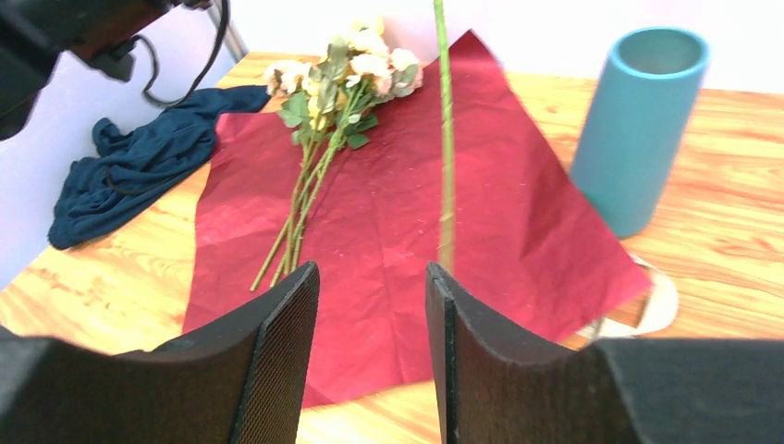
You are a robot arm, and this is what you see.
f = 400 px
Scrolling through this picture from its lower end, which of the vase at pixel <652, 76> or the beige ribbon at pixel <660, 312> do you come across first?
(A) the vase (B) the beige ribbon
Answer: B
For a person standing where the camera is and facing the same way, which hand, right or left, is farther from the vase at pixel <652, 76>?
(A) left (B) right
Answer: A
